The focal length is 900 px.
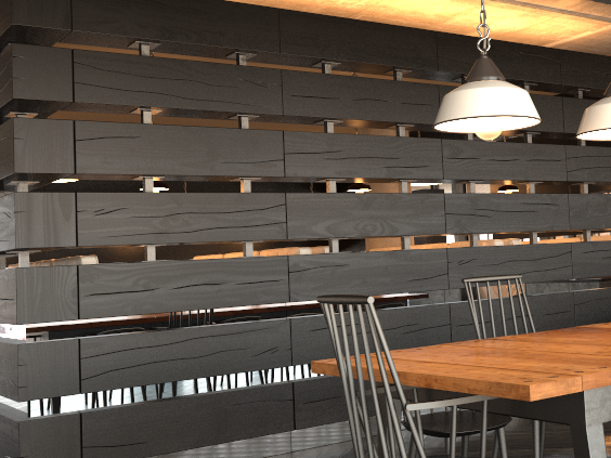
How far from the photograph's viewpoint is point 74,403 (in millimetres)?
5122

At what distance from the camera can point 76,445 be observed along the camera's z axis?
16.6 feet

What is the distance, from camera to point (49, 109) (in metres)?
5.37

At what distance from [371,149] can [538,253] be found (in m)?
1.64

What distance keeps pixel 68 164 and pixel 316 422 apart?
2105 millimetres

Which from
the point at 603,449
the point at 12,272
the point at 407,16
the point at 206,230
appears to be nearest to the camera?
the point at 603,449

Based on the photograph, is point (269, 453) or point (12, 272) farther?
point (269, 453)

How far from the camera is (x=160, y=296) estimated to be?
5.31 meters

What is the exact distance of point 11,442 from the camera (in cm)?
510

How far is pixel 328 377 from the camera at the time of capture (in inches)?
227

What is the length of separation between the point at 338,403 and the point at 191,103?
2048 millimetres

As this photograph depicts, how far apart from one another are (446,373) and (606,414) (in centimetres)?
47

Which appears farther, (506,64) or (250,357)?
(506,64)

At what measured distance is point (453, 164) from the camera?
6.32m

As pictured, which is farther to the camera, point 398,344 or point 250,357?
point 398,344

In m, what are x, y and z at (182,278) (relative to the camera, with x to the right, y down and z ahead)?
(-0.66, 0.28, 5.37)

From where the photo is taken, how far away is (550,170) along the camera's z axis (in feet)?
22.2

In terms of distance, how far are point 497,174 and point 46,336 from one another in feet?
10.5

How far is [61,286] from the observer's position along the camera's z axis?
200 inches

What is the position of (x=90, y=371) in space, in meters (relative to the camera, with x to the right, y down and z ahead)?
(-1.09, 0.75, 5.11)

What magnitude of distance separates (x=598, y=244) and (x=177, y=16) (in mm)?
3674

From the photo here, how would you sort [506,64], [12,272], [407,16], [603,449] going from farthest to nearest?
[407,16]
[506,64]
[12,272]
[603,449]

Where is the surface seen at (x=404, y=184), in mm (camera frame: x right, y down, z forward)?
(694, -309, 6259)
